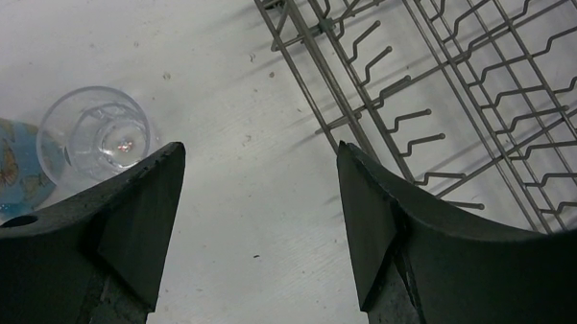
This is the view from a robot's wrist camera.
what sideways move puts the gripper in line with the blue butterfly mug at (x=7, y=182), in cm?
18.9cm to the left.
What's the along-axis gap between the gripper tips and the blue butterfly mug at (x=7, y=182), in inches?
2.3in.
